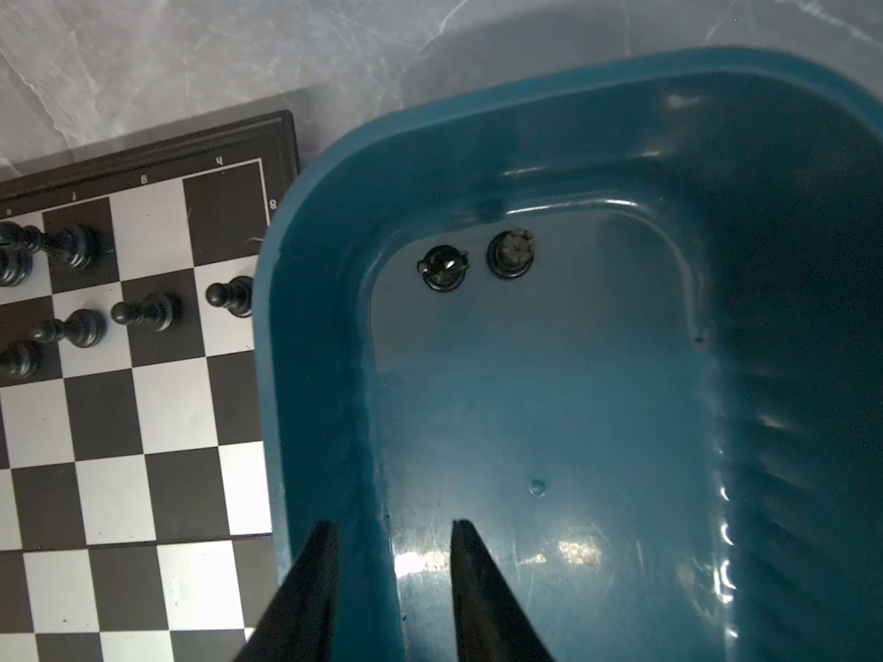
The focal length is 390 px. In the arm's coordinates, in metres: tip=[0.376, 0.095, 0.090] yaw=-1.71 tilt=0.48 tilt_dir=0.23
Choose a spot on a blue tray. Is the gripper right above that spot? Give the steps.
Blue tray: pixel (809, 254)
Going straight down, the gripper lands at: (419, 442)
Offset right in the picture ~ 0.113 m
Offset up in the picture ~ 0.066 m
Picture right, in the arm's axes = (cos(yaw), sin(yaw)) = (cos(-1.71), sin(-1.71)) = (-0.139, -0.990)
Picture up, in the arm's axes = (-sin(yaw), cos(yaw)) = (0.990, -0.139)
Move = offset right * picture right + offset up * picture up = 0.113 * (-0.139, -0.990) + 0.066 * (0.990, -0.139) = (0.050, -0.121) m
Goal = tip + move = (0.376, 0.095) + (0.050, -0.121) = (0.426, -0.026) m
Length of the move = sqrt(0.050**2 + (-0.121)**2) = 0.131 m
Lined up (within 0.02 m)? 0.131 >= 0.02, so no
